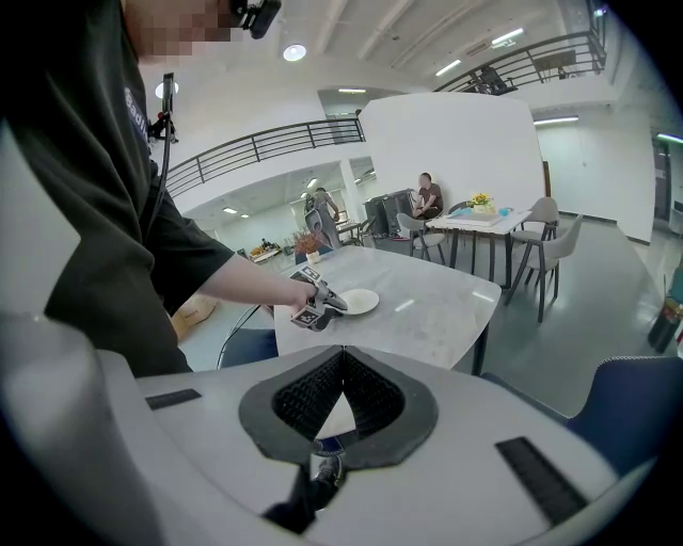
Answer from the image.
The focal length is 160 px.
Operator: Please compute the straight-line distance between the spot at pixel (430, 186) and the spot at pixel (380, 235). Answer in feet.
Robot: About 5.6 feet.
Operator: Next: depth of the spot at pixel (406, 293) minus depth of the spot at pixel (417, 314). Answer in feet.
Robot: About 0.3 feet.
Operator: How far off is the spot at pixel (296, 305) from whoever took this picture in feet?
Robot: About 1.2 feet.
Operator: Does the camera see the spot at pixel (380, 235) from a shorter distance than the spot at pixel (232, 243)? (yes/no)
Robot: Yes.
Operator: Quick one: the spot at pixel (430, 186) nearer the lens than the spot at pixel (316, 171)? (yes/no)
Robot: Yes.
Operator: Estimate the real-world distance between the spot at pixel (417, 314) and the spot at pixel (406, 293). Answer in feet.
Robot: About 0.4 feet.
